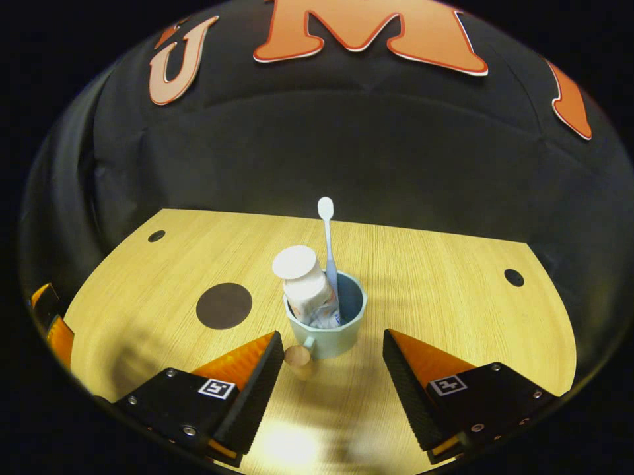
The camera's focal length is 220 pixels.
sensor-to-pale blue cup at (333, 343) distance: 0.171 m
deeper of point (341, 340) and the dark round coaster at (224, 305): the dark round coaster at (224, 305)
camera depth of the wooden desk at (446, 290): 0.277 m
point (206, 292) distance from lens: 0.289 m
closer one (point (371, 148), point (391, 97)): point (391, 97)
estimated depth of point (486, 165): 0.260 m
